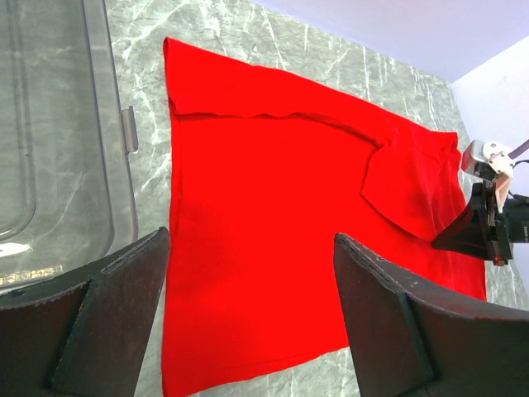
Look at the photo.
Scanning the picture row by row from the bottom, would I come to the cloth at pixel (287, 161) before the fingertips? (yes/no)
No.
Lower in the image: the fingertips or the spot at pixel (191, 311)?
In the image, the spot at pixel (191, 311) appears lower than the fingertips.
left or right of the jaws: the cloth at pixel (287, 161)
I'm going with right.
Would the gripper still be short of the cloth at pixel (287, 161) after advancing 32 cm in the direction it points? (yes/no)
no
